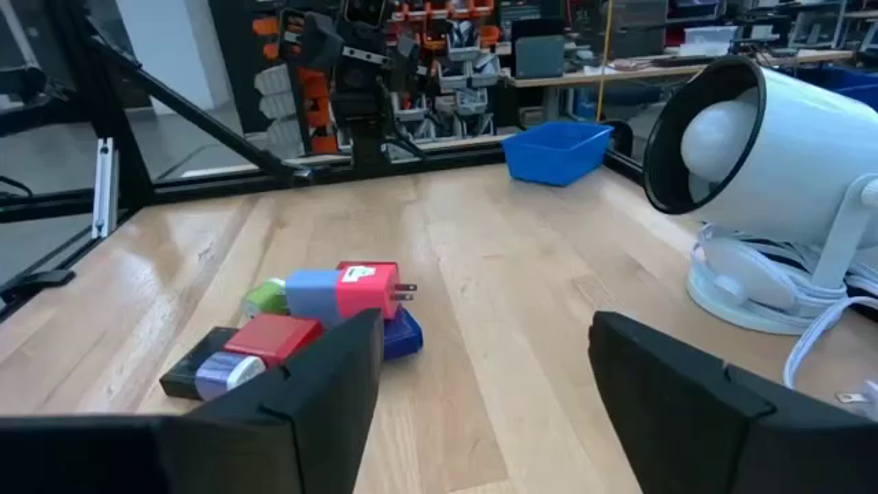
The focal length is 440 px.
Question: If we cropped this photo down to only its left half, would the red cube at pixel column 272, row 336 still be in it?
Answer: yes

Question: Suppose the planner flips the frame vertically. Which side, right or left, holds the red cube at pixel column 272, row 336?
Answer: left

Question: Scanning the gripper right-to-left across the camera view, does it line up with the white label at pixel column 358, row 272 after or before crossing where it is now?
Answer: after

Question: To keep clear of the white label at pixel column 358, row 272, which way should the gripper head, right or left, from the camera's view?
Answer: right

